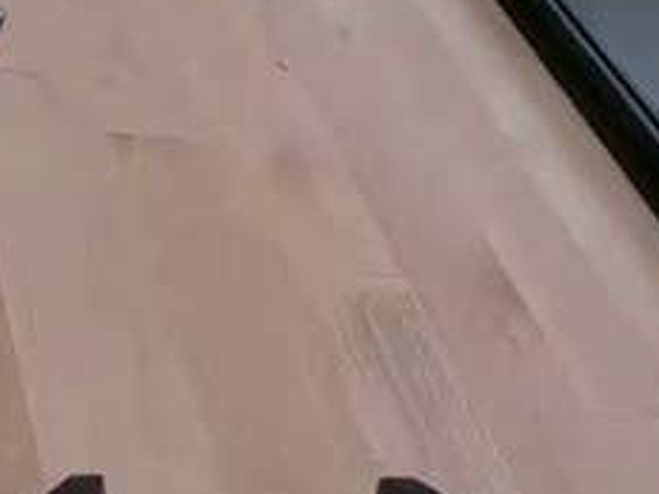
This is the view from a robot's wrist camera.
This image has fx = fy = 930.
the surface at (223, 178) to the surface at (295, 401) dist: 8.2 centimeters
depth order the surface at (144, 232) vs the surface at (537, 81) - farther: The surface at (537, 81)
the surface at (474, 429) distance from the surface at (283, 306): 6.4 centimeters
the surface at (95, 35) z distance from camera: 30.8 centimeters
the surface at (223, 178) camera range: 28.8 centimeters
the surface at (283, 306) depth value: 26.2 centimeters
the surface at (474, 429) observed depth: 26.6 centimeters
